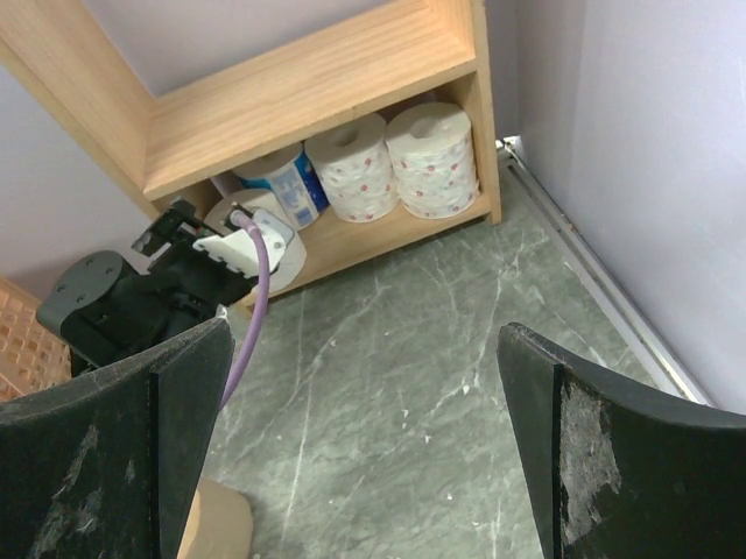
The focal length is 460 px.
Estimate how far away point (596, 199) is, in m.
0.606
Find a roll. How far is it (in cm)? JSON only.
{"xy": [428, 139], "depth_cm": 56.4}
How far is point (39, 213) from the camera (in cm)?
67.8
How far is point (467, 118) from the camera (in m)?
0.565
